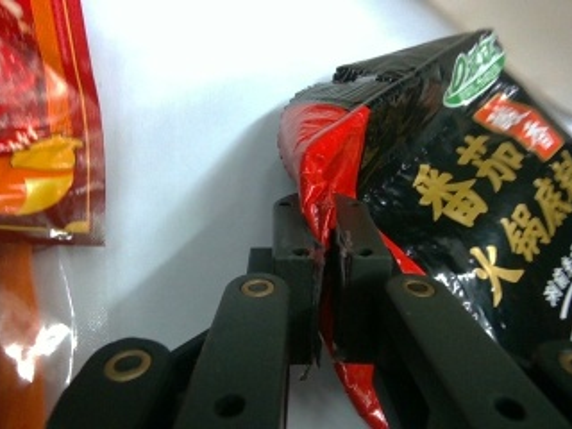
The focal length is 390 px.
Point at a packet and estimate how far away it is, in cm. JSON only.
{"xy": [422, 136], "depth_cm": 12.3}
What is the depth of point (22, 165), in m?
0.101
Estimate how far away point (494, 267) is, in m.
0.117
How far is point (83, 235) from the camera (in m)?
0.102
